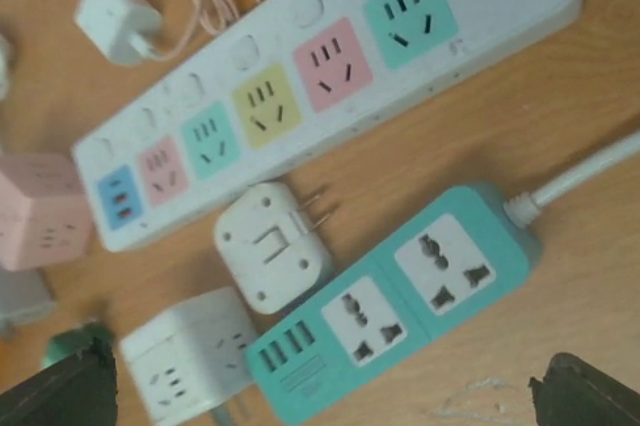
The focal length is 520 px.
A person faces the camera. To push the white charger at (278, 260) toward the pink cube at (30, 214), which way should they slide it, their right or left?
right
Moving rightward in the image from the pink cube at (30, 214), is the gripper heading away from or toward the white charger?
toward
